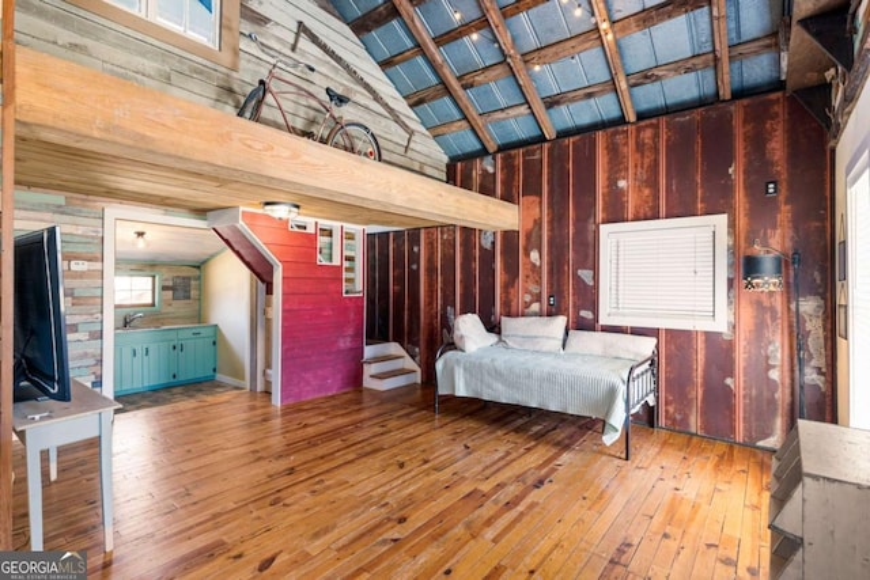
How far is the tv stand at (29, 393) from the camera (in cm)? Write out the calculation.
Opposite edges: (13, 399), (48, 397)
Real size ≈ 18.7 cm
Apparent size = √((48 − 13)² + (399 − 397)²) = 35 px
Focal length ≈ 420 px
Depth = focal length × real size / apparent size = 420 × 18.7 / 35 = 224.4 cm
